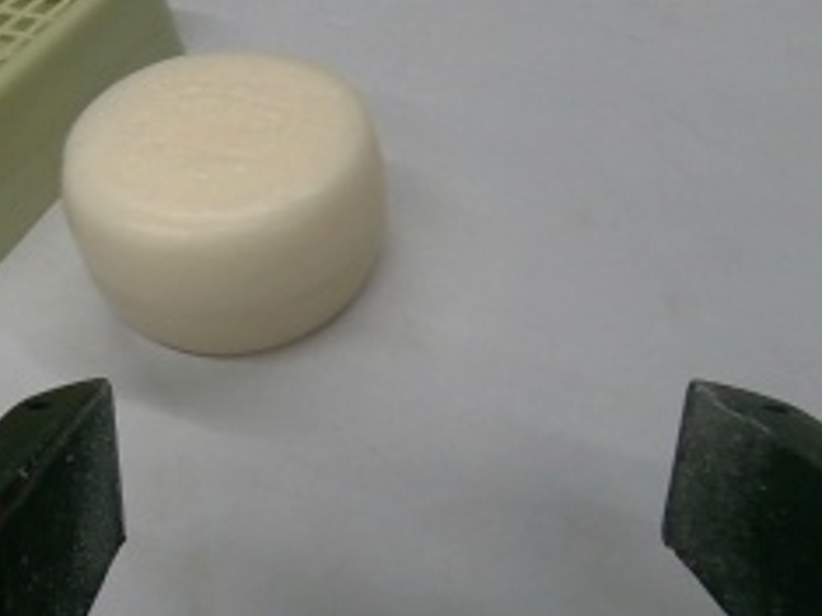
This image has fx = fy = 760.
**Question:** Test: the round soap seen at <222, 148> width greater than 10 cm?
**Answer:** no

